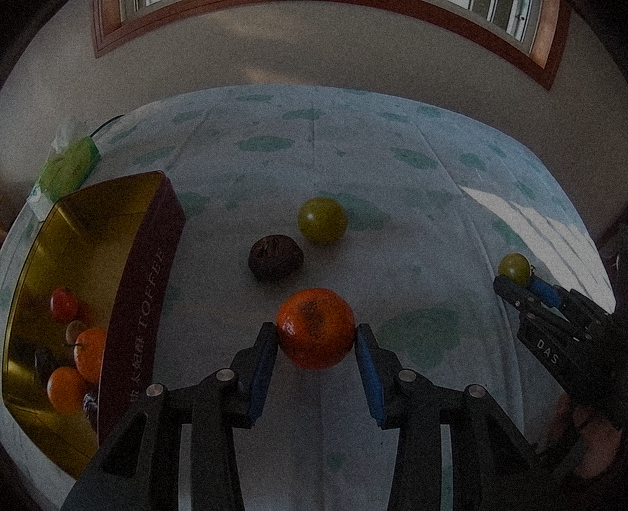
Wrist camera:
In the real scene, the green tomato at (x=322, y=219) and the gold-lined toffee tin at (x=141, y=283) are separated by 12.9 centimeters, point to point.
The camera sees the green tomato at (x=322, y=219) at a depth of 16.4 centimeters.
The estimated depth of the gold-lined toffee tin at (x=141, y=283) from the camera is 12.5 centimeters.
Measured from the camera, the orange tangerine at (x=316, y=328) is 10.7 centimeters away.
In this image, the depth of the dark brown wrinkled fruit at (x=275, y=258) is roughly 15.6 centimeters.
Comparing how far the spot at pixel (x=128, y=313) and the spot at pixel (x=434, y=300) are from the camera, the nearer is the spot at pixel (x=128, y=313).
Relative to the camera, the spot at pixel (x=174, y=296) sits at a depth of 15.6 centimeters.
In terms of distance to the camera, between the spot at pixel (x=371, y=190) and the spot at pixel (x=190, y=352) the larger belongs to the spot at pixel (x=371, y=190).
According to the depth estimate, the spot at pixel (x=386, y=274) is 17.8 centimeters from the camera.
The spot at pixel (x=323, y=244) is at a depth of 17.8 centimeters.
